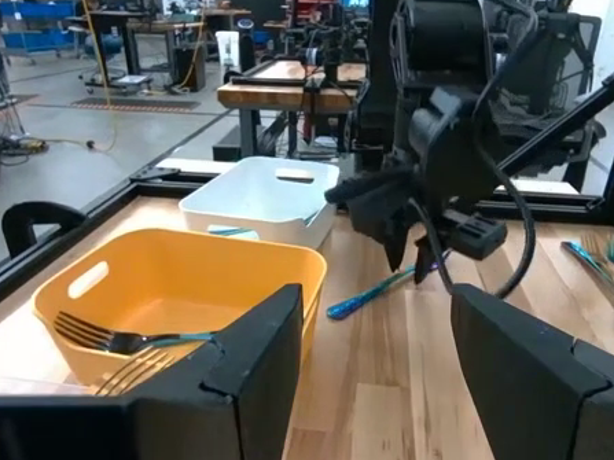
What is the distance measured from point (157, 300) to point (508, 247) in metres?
0.432

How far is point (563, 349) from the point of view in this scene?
6.8cm

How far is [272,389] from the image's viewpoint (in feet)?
0.251

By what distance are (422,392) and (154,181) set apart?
0.549 meters

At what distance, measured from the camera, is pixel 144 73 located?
5.398m

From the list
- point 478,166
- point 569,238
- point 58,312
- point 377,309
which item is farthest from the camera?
point 569,238

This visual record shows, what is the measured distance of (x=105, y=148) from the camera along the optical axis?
3.816 metres

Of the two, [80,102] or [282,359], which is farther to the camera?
[80,102]

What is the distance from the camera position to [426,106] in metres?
0.341

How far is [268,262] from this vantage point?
0.417 metres

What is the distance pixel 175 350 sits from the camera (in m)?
0.398

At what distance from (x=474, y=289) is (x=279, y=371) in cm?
4.9

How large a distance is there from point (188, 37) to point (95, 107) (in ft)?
4.273

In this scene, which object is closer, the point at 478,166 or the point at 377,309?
the point at 478,166

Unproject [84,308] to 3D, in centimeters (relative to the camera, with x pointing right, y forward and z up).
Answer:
(-18.8, 39.3, -6.7)

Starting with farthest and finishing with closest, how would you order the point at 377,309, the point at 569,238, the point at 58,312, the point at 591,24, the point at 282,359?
the point at 591,24
the point at 569,238
the point at 377,309
the point at 58,312
the point at 282,359

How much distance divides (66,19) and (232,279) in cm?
578.5

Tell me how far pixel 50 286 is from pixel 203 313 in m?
0.133

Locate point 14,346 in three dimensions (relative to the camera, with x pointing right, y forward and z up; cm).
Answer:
(-25.9, 41.5, -10.4)

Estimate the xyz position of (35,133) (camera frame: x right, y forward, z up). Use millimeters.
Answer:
(-2350, 4028, 836)

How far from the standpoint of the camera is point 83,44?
5340 millimetres

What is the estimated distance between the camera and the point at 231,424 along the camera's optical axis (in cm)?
5.7

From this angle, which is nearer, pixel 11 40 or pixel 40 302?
pixel 40 302
